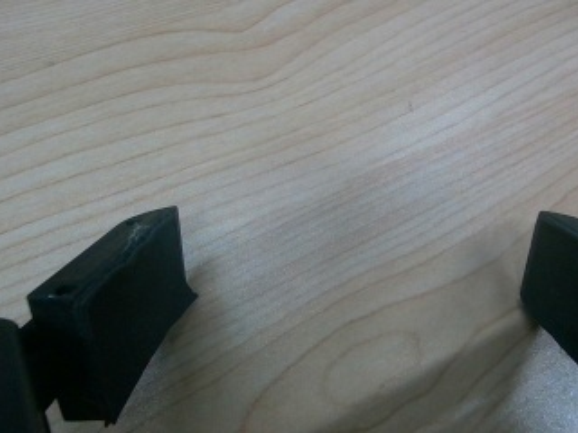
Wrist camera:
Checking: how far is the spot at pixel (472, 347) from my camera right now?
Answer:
Close to 3.6 inches.
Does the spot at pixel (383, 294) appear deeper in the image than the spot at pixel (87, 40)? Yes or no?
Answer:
no
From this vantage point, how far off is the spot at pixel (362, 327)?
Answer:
3.7 inches from the camera.
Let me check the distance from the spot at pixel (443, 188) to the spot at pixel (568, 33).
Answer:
Estimated: 3.4 inches.
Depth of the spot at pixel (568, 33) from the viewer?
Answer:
5.3 inches or so.
